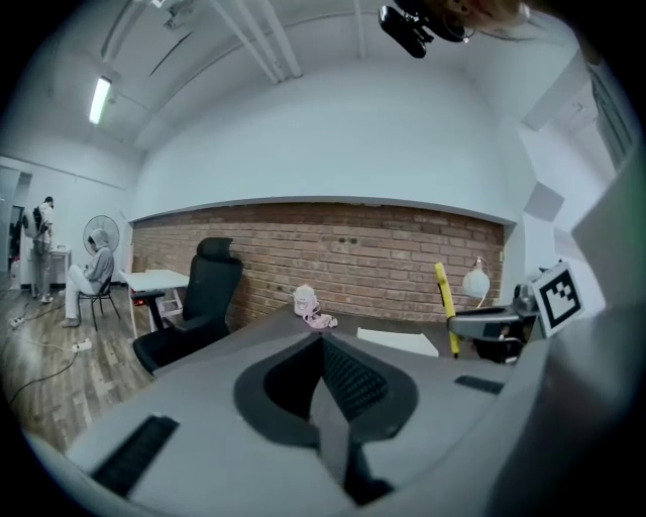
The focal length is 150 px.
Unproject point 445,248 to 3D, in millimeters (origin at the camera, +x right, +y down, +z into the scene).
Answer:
(744, -57, 768)

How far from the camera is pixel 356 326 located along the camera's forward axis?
71.1 cm

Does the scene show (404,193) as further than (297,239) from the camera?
No

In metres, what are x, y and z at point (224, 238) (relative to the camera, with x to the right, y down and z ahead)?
(-0.688, -0.139, 0.970)

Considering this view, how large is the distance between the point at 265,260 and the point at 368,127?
1118 mm

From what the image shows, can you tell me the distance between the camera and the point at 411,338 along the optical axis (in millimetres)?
461

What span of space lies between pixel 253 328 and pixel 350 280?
58.1cm

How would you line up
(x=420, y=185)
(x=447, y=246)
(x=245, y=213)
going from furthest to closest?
(x=245, y=213)
(x=447, y=246)
(x=420, y=185)

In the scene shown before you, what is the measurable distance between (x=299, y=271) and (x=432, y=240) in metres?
0.85

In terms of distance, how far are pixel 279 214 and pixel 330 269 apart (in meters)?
0.52

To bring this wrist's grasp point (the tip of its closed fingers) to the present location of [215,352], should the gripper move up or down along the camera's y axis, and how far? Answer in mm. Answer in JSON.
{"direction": "down", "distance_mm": 234}

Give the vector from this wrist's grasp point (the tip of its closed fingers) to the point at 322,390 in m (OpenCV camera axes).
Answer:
(-0.006, 0.272, 0.196)

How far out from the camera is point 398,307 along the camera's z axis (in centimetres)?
82.0

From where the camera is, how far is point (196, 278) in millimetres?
940

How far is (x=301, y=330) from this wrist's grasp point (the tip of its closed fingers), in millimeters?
574

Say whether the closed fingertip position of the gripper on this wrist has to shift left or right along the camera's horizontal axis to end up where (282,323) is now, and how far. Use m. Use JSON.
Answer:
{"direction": "left", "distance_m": 0.190}

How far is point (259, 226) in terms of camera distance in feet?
3.47

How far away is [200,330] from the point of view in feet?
1.77

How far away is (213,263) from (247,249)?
10.60 inches

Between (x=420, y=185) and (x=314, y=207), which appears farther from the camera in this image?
(x=314, y=207)

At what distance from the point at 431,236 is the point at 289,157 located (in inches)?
40.32

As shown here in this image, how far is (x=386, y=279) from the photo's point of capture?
0.85 m

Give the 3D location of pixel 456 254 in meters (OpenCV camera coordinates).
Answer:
(0.820, -0.021, 0.749)

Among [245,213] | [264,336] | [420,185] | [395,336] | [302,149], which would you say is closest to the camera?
[395,336]

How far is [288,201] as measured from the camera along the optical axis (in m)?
0.94

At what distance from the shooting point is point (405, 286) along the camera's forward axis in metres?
0.82
